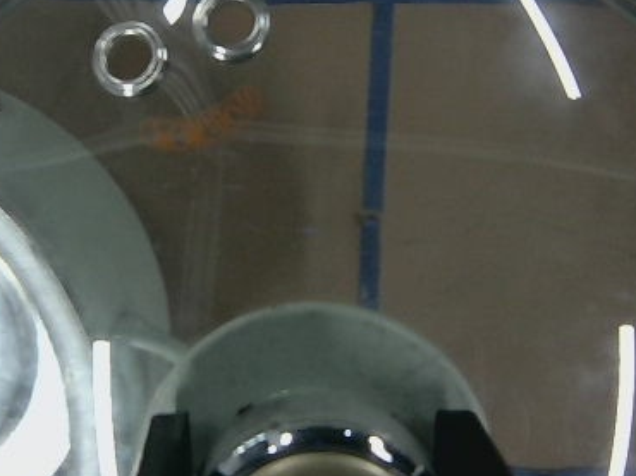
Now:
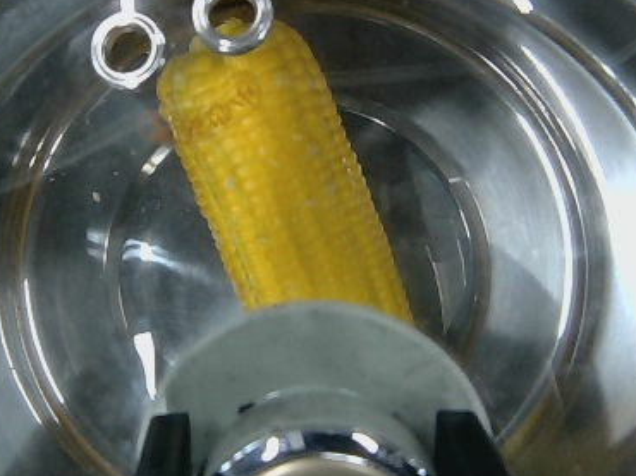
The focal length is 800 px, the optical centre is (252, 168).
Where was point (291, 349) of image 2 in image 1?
moved
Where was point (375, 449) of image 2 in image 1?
moved
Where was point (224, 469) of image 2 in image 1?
moved
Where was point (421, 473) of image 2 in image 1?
moved
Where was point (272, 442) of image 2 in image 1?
moved
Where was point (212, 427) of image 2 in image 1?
moved
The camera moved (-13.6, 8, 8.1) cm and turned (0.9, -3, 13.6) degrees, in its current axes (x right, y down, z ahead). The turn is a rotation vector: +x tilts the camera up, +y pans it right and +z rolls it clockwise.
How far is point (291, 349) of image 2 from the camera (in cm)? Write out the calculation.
Match in image 1: it moved, so can't triangulate
Depth ≈ 14.7 cm
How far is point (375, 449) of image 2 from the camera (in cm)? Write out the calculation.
Match in image 1: it moved, so can't triangulate
Depth ≈ 12.7 cm
